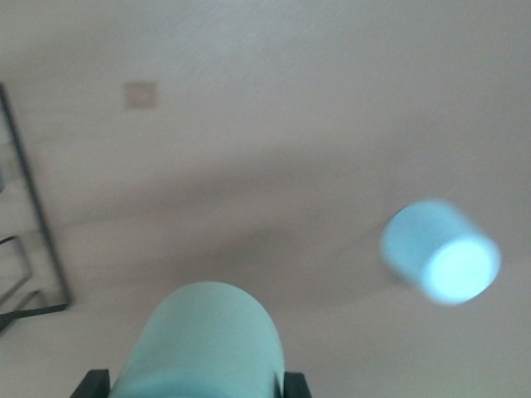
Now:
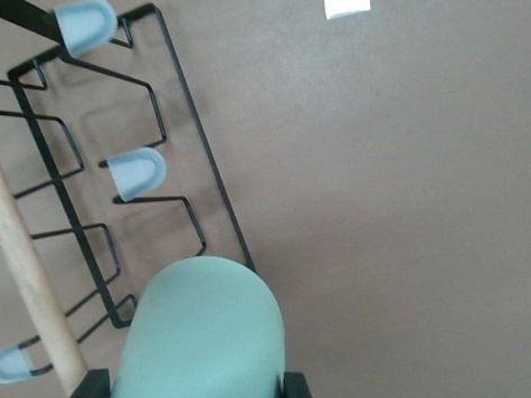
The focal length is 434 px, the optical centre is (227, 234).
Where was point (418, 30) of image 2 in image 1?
[201, 141]
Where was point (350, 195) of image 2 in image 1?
[145, 251]
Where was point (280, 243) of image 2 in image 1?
[91, 278]
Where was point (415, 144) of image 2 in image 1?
[194, 222]
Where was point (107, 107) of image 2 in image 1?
out of view
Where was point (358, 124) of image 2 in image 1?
[154, 201]
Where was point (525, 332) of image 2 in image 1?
hidden
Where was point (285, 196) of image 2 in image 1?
[97, 244]
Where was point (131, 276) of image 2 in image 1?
out of view
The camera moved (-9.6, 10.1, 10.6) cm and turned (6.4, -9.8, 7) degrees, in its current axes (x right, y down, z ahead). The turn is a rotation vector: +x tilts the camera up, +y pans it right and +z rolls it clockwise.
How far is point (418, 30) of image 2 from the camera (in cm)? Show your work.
In image 1: (201, 141)
Lens distortion: small
Corrected for the turn = (201, 141) rotated by (-6.4, 9.8, -7) degrees = (267, 190)
Parallax in y = 190 - 30 = 160 px
Pixels from centre = 190 - 234 = -44 px
Depth = (focal length * move down - pixels from centre * move ahead) / parallax = (434 * 10.1 - (-44) * 10.6) / 160 = (4383.4 - (-466.4)) / 160 = 4849.8 / 160 = 30.3 cm
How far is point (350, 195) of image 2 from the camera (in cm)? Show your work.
In image 1: (145, 251)
Lens distortion: small
Corrected for the turn = (145, 251) rotated by (-6.4, 9.8, -7) degrees = (225, 305)
Parallax in x = 225 - 350 = -125 px
Pixels from centre = 225 - 227 = -2 px
Depth = (focal length * move right - pixels from centre * move ahead) / parallax = (434 * (-9.6) - (-2) * 10.6) / (-125) = (-4166.4 - (-21.2)) / (-125) = -4145.2 / (-125) = 33.2 cm
